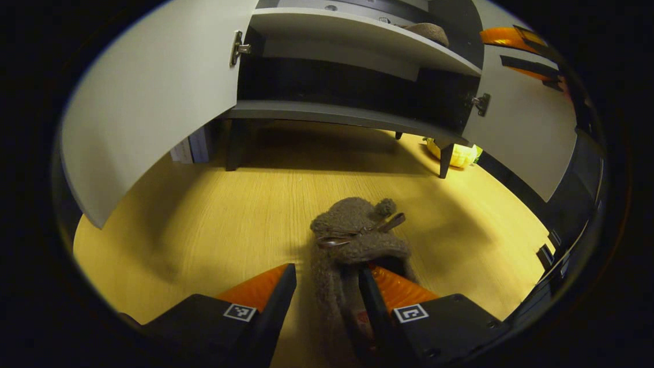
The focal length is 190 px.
The shoe cabinet at x=357, y=114 and the wooden floor at x=208, y=222 sit about 0.284 meters from each other.
The estimated depth of the shoe cabinet at x=357, y=114 from the camera is 0.273 meters.
Straight-line distance, the fuzzy brown shoe at x=352, y=246 to the point at x=346, y=88: 0.496 meters.
The depth of the wooden floor at x=208, y=222 is 0.200 meters.
The estimated depth of the fuzzy brown shoe at x=352, y=246 from the camera is 0.130 meters.
In this photo, of the point at x=398, y=177 and the point at x=188, y=272, the one closer to the camera is the point at x=188, y=272.
From the viewpoint of this photo, the point at x=387, y=105 is 0.440 meters away.
The point at x=415, y=138 has a depth from the camera of 0.649 meters.
